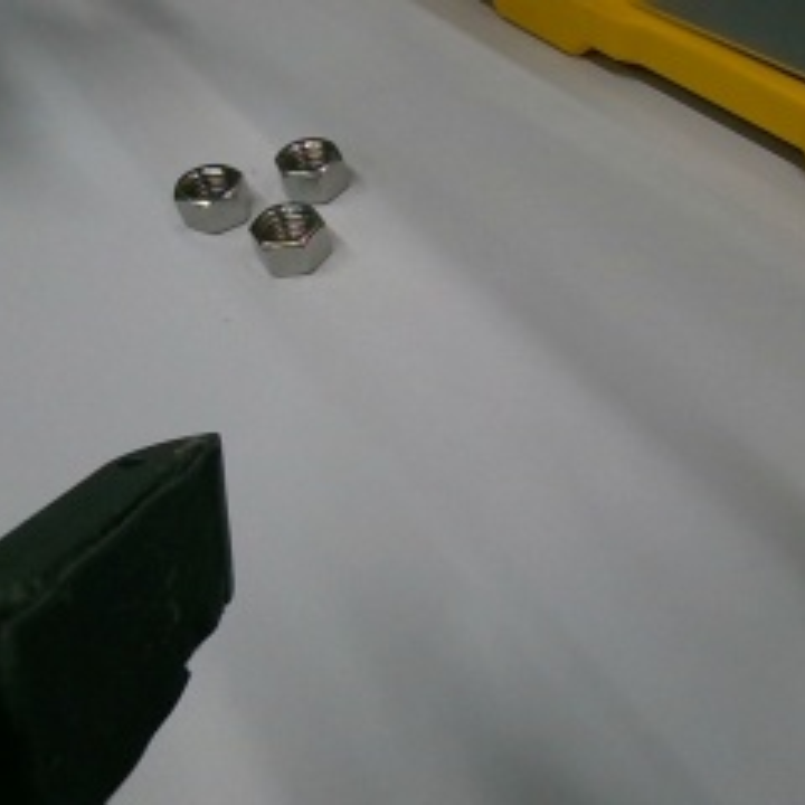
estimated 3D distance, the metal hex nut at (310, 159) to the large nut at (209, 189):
1.4 inches
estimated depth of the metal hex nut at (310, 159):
9.8 inches
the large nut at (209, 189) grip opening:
0.9 inches
